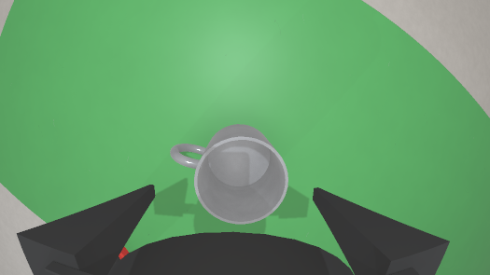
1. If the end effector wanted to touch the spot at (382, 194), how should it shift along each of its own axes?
Right: 9.8 in, down: 3.9 in, forward: 7.2 in.
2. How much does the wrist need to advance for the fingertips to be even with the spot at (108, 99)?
7.1 in.
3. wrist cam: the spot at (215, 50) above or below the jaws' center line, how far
Up: 4.7 in.
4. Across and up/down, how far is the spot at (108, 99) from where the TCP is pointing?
Left: 7.3 in, up: 2.3 in.
